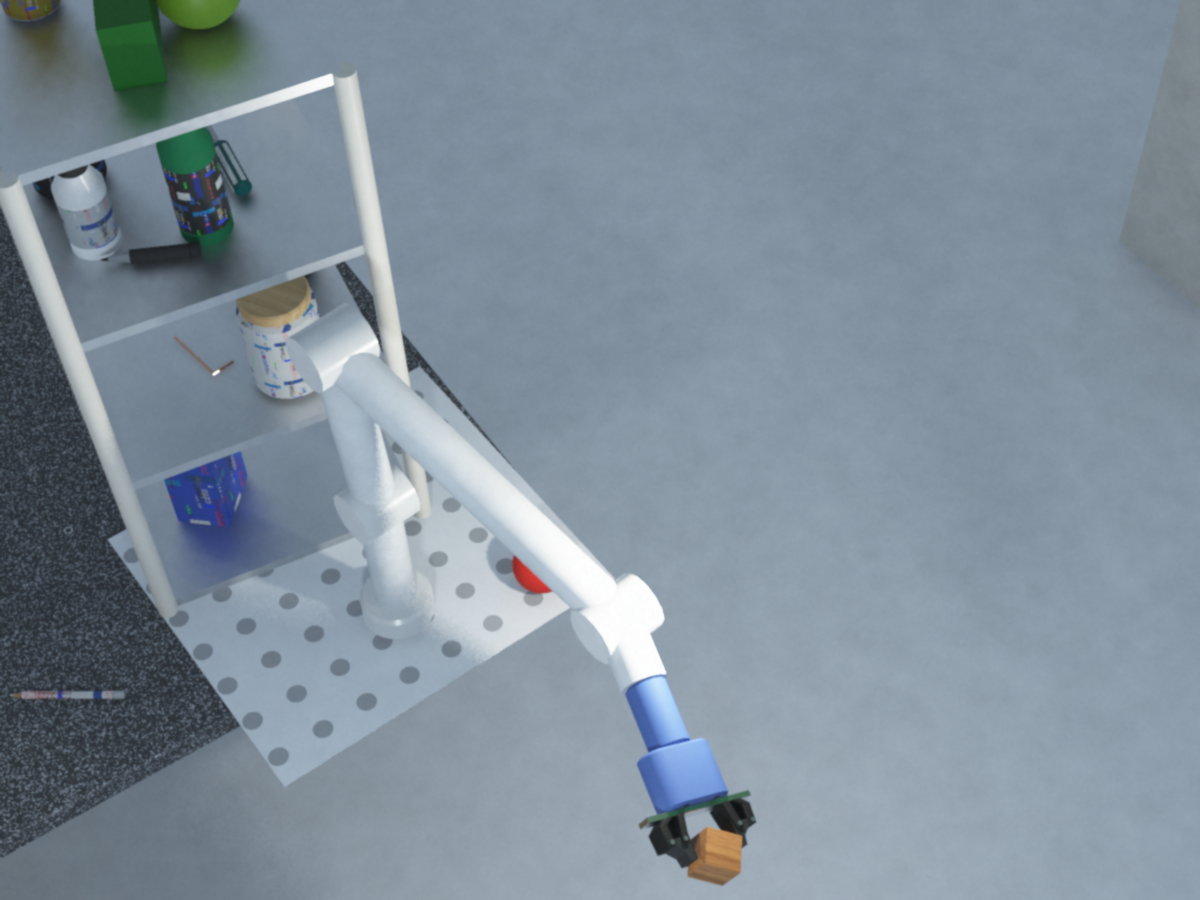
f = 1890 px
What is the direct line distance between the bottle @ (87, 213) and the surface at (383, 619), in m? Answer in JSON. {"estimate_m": 0.54}
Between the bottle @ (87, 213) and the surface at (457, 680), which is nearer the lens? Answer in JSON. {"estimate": "bottle @ (87, 213)"}
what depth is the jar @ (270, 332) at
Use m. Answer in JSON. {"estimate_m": 1.91}
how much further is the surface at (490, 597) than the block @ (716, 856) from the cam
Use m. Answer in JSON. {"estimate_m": 0.41}
